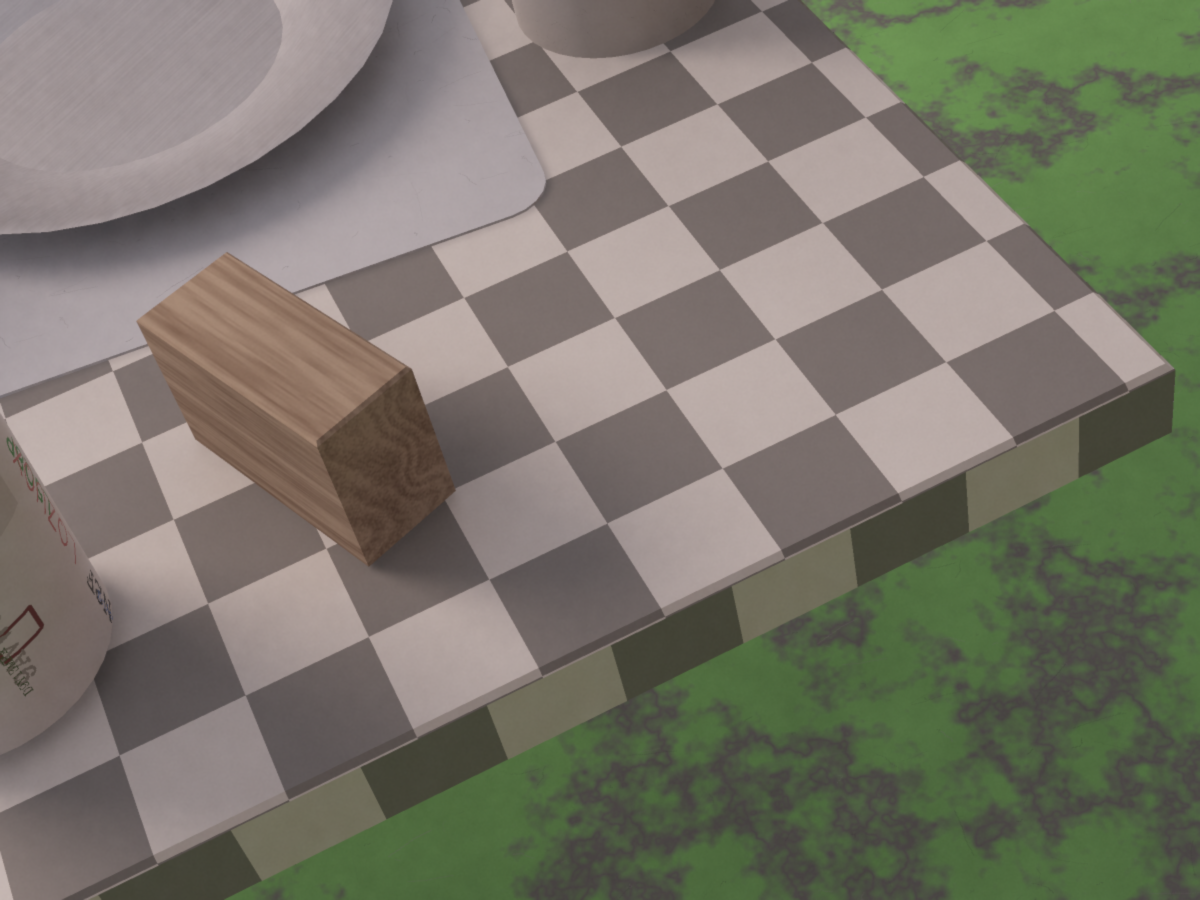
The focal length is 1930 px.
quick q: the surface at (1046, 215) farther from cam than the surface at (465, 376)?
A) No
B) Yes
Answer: B)
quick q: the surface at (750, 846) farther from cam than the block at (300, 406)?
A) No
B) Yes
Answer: B)
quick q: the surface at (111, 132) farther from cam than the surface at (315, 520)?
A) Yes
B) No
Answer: A)
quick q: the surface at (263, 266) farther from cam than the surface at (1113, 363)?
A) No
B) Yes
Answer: B)
